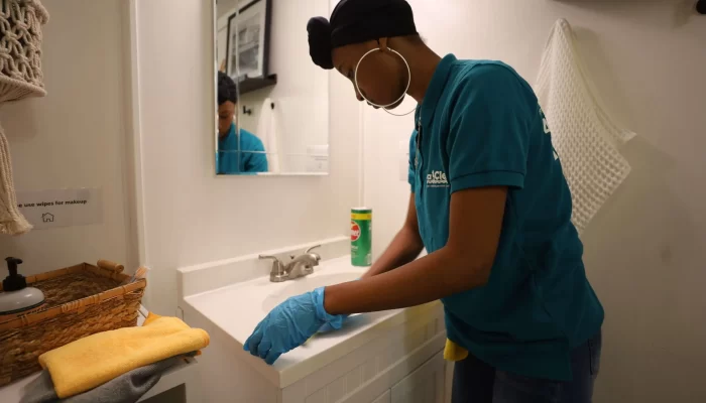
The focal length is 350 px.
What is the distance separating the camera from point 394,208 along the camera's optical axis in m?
1.43

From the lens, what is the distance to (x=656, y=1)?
2.79 feet

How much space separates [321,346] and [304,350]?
0.12ft

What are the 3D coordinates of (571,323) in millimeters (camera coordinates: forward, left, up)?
(648, -407, -228)

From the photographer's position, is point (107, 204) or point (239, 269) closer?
point (107, 204)

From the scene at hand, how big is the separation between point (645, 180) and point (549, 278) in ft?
1.67

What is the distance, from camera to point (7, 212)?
0.60 metres

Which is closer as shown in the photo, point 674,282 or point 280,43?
point 674,282

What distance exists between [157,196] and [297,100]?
59 centimetres

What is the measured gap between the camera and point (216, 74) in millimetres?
1020

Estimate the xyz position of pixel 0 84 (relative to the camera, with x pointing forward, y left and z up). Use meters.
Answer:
(0.55, 0.56, 0.19)

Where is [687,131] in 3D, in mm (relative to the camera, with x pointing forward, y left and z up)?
(837, -804, 169)

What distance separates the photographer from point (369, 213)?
1.33m

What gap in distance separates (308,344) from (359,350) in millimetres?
129

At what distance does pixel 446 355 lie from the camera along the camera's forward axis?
0.81 metres

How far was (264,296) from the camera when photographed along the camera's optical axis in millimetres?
1000

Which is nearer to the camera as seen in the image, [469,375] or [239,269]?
[469,375]

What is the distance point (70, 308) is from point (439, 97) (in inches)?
29.5

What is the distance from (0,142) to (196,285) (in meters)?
0.54

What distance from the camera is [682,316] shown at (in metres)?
0.87

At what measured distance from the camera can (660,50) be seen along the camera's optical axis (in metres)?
0.86

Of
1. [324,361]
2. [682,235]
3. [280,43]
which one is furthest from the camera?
[280,43]

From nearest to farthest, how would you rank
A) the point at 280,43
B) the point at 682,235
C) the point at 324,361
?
the point at 324,361
the point at 682,235
the point at 280,43
